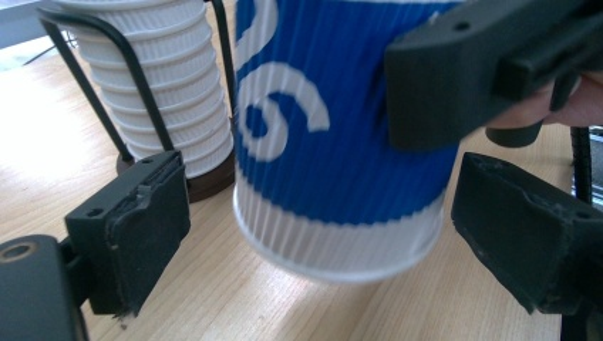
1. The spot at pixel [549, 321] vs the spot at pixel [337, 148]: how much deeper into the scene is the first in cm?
10.6 centimetres
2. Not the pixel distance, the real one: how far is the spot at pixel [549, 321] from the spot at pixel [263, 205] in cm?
18.0 centimetres
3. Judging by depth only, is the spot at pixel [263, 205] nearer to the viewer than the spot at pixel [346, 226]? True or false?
false
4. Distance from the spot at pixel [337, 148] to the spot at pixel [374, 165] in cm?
0.8 centimetres
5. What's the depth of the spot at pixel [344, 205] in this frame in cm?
6.7 centimetres
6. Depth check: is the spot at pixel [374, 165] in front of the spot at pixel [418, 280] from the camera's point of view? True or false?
true
